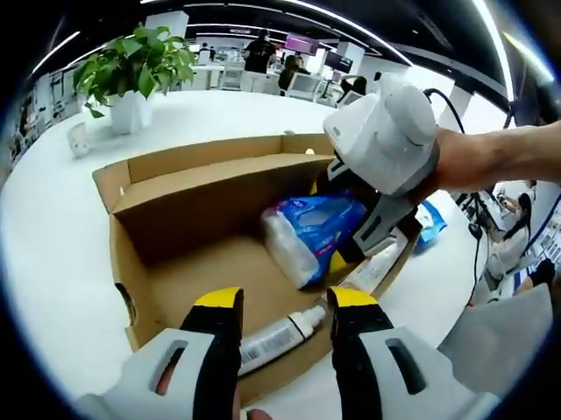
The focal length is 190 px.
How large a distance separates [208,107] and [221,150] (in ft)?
1.380

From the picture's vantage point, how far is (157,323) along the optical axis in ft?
0.322

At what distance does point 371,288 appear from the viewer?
0.140 meters

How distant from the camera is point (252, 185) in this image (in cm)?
18.3

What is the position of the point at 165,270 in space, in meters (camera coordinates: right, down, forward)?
(-0.133, 0.068, 0.161)

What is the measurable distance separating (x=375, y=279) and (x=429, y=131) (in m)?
0.131

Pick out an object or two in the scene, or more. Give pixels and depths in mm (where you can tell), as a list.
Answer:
- potted plant [131, 74]
- white round tabletop [53, 227]
- open cardboard shoe box [197, 197]: 151 mm

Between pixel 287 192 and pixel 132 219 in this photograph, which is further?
pixel 287 192

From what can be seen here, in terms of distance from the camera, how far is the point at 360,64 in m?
4.670

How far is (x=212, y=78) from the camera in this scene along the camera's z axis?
2.418m

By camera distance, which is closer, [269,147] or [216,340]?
[216,340]

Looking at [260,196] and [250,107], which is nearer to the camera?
[260,196]

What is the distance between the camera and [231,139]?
294 millimetres

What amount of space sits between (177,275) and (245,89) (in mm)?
2980

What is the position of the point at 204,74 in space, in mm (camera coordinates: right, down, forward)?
(-1287, -2089, 2117)

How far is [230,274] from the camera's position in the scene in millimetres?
184

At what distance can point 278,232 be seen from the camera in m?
0.199
